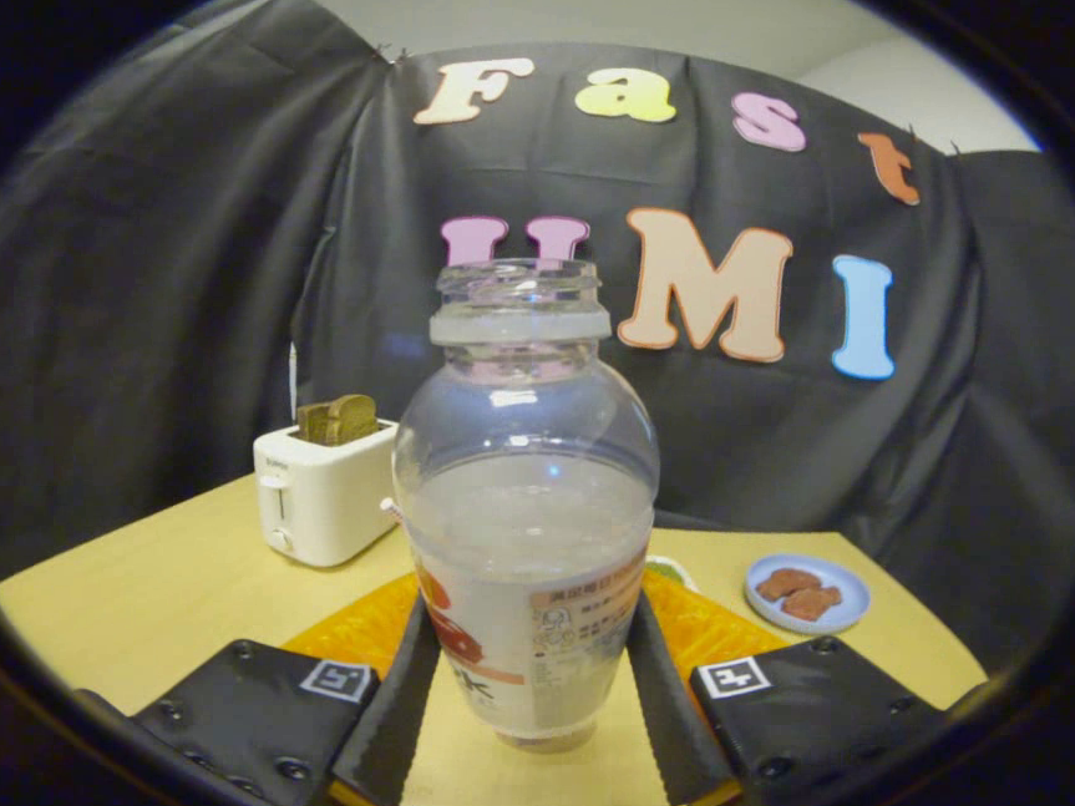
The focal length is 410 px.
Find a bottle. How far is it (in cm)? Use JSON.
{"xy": [523, 444], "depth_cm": 8.2}
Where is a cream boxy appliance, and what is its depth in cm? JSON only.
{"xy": [324, 485], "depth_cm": 37.6}
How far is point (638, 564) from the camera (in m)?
0.09
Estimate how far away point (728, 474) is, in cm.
71.1
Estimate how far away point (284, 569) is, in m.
0.38
